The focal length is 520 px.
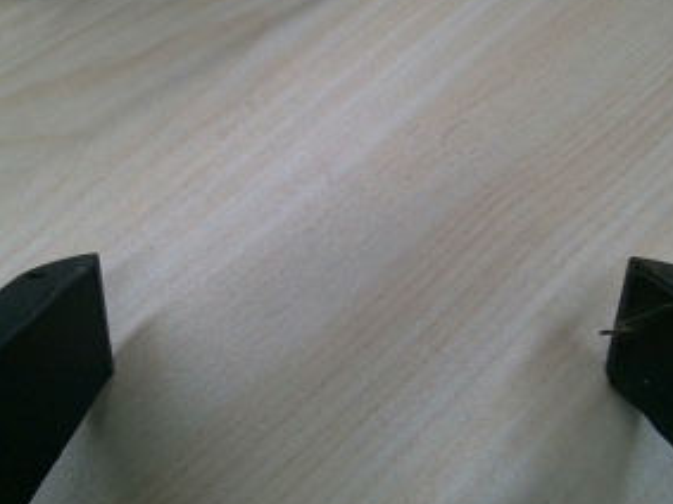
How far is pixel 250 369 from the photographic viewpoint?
0.10m

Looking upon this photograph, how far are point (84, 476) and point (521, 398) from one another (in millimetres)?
80

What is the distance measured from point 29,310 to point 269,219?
0.06 metres

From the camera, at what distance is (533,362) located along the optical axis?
100 millimetres

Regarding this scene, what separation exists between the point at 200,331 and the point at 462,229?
5.8 centimetres

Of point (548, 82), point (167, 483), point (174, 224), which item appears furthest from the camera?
point (548, 82)

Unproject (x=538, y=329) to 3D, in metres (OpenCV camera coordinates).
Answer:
(0.039, 0.015, 0.103)

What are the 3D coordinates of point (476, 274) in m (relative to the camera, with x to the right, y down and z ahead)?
(0.029, 0.005, 0.107)

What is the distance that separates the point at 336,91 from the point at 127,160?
53mm

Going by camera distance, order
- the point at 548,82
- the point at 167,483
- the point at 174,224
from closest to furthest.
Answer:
1. the point at 167,483
2. the point at 174,224
3. the point at 548,82

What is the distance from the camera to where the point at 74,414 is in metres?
0.07

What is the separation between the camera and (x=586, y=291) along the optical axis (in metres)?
0.11

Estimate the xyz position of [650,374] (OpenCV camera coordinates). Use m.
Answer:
(0.046, 0.018, 0.078)

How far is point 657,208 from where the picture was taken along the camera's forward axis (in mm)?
116

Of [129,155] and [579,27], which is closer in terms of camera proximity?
[129,155]

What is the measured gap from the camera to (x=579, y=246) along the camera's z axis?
0.11 meters

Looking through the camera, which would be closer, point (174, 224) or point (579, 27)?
point (174, 224)

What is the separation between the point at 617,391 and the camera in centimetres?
9.8

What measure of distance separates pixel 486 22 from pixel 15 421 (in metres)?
0.14

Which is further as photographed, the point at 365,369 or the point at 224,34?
the point at 224,34

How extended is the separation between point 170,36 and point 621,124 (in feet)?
0.38

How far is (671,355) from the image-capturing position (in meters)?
0.07

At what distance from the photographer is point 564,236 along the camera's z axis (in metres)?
0.11
